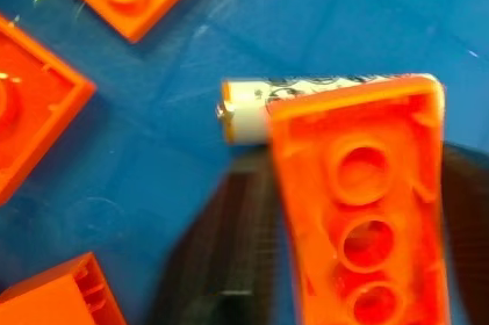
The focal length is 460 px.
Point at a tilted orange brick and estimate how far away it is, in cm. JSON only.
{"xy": [361, 222], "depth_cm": 9.0}
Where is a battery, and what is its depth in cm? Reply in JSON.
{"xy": [250, 100], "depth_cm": 9.6}
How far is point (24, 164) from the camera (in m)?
0.089
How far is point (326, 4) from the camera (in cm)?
11.1
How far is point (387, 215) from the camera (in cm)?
9.1
